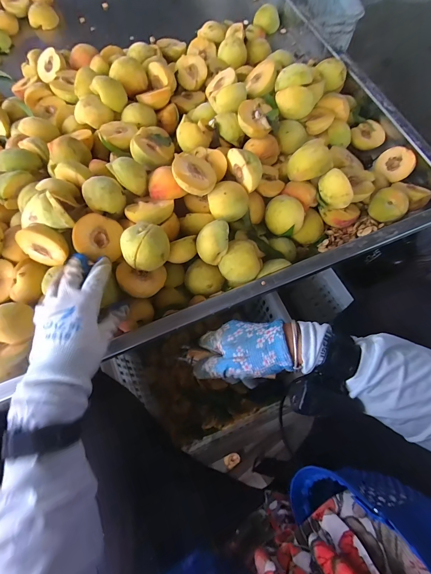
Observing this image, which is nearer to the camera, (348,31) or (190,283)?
(190,283)

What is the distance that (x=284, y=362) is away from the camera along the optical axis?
12.12 inches

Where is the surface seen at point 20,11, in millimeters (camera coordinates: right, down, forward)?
(-456, -646, 667)

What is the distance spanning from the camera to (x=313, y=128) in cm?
49.7

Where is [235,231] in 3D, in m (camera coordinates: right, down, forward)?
(0.031, -0.086, 0.444)

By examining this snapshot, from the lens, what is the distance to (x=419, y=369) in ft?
0.945

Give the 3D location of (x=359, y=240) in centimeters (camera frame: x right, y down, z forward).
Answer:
(21.0, -6.8, 41.6)

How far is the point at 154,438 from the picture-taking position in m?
0.402

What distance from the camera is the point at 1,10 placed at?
25.91 inches

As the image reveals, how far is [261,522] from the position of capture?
1.063ft

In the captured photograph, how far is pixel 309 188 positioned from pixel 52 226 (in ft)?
1.205

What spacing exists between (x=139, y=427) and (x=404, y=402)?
32.8 centimetres

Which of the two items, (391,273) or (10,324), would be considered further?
(391,273)

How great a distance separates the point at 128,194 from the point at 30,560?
1.291ft

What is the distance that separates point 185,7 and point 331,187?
648 mm

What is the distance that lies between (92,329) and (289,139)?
435 mm

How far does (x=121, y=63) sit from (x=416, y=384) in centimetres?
64.8

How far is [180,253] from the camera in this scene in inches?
15.72

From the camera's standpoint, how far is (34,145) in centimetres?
45.1

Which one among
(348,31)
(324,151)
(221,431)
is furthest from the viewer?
(348,31)

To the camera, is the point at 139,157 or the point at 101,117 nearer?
the point at 139,157

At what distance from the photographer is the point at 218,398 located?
2.234ft

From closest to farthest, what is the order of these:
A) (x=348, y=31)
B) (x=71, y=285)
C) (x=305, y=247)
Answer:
(x=71, y=285), (x=305, y=247), (x=348, y=31)
